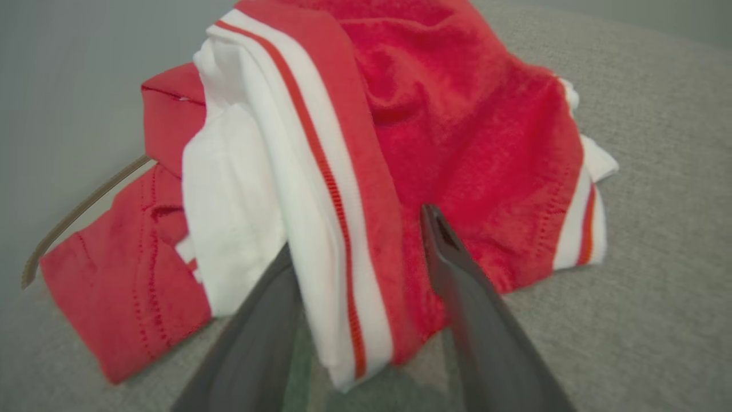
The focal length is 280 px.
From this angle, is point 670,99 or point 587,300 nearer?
point 587,300

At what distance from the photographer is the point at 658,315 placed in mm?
81

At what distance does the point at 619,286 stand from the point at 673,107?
4.58 inches

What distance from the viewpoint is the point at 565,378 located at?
0.248 ft

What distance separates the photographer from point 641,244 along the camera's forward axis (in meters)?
0.094

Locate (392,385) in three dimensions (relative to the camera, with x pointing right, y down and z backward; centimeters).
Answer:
(0.8, 5.7, -8.1)

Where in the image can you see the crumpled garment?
[458, 115]

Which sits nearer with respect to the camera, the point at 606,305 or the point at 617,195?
the point at 606,305

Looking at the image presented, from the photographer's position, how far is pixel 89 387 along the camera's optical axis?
0.297 ft

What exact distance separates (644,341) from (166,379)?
0.151 meters

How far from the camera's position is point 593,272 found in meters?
0.091

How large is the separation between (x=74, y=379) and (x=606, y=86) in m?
0.277

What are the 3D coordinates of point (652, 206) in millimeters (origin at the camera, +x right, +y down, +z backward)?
(110, 5, -103)

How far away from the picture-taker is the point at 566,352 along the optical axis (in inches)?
3.11

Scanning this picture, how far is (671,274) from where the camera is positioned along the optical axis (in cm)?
8.7

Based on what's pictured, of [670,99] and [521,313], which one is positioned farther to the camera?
[670,99]

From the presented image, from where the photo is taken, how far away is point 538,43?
18.3 centimetres

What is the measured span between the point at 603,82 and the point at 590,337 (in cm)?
14.3
